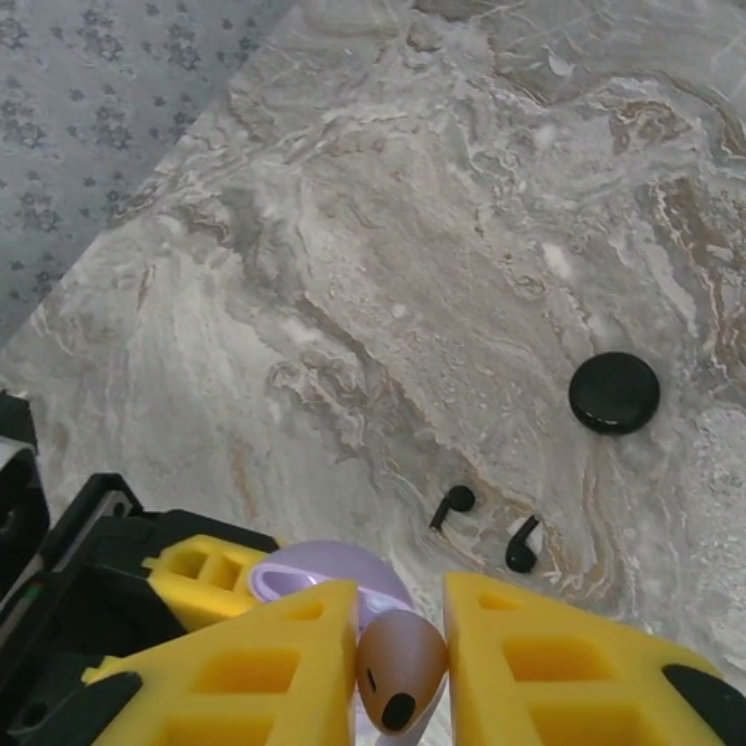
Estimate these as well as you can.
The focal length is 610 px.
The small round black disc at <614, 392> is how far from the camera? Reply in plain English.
Relative to the camera, the small round black disc at <614, 392> sits at a depth of 13.3 in.
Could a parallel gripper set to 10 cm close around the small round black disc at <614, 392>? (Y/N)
Y
